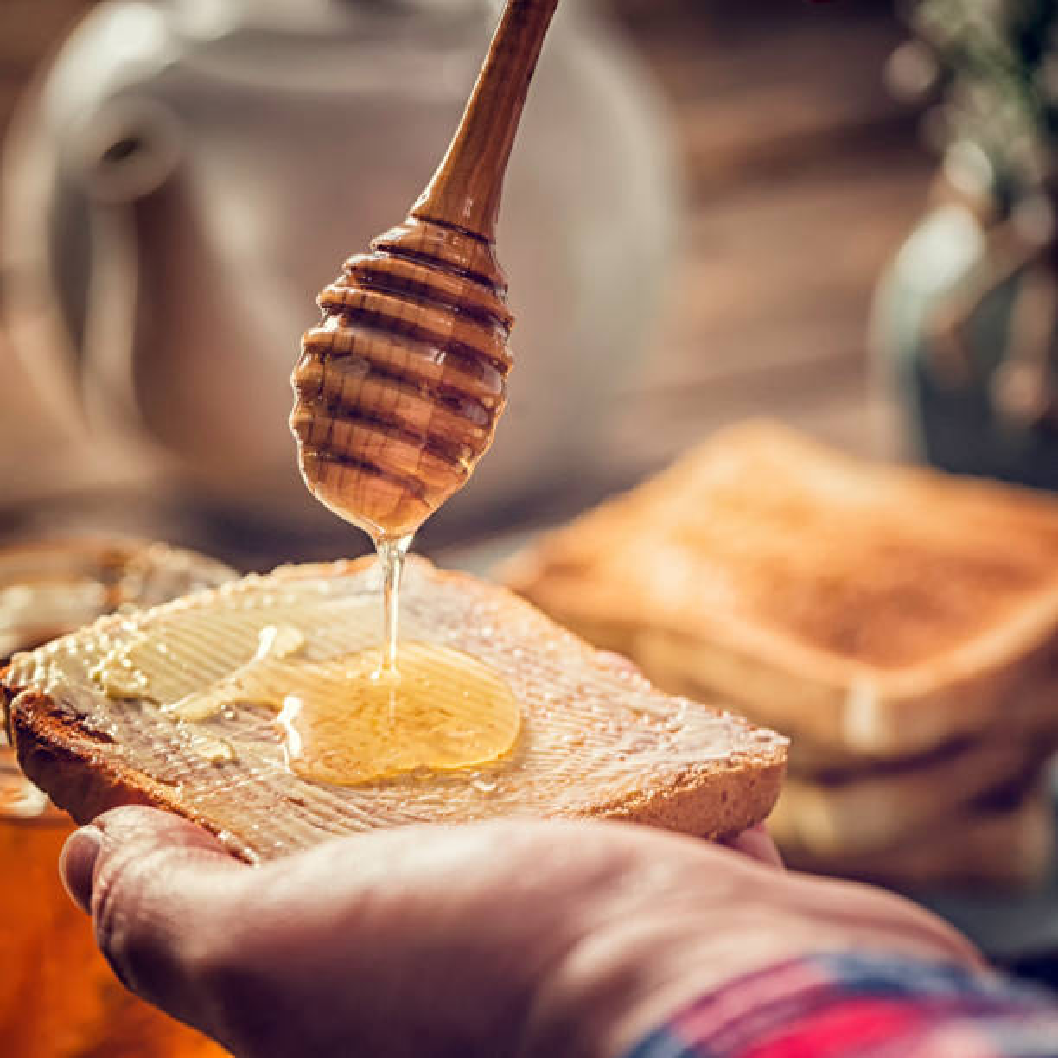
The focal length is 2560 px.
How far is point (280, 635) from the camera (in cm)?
44.2
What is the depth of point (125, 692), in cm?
42.7
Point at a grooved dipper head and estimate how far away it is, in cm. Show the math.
Location: (401, 376)
Endpoints: (360, 524), (446, 223)
Apparent size = √((446 - 360)² + (524 - 223)²) = 313 px
Physical size ≈ 4.8 cm
Distance from the camera = focal length × physical size / apparent size = 2560 × 4.8 / 313 = 39.3 cm
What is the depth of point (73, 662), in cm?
43.6
